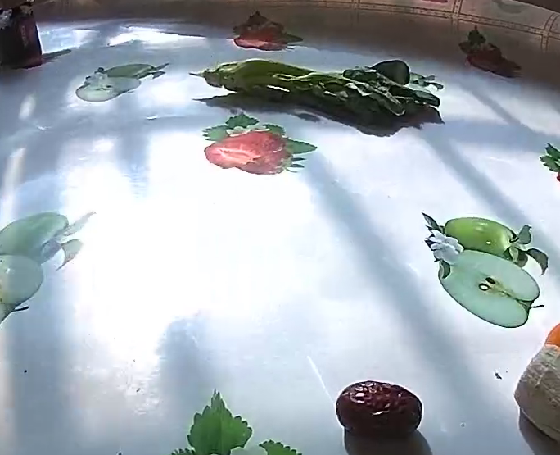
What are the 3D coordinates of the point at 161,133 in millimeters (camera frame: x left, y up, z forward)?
(88, 72, 365)

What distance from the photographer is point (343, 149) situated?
35.2cm

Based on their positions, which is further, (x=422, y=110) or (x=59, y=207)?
(x=422, y=110)

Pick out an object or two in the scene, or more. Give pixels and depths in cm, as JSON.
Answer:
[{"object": "pale cut chunk", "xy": [558, 392], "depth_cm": 16.5}, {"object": "dark red date", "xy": [378, 409], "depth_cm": 17.0}, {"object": "small dark jar", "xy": [14, 34], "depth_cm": 50.5}]

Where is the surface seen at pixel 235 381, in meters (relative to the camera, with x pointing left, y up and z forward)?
(0.019, -0.062, 0.199)

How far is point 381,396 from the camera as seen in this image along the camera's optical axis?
6.82 inches

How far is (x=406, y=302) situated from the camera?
0.24 m

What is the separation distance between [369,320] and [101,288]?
0.13 metres

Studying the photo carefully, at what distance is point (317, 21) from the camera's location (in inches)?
22.70

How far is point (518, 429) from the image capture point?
18.2cm

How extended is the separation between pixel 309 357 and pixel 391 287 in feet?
0.20

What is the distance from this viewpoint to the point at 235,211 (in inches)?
11.39

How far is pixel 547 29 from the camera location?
56.2 centimetres

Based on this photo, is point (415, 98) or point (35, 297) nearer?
point (35, 297)

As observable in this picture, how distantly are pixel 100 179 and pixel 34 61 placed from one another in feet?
1.06

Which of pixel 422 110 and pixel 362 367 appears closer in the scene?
pixel 362 367

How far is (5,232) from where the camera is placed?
276mm
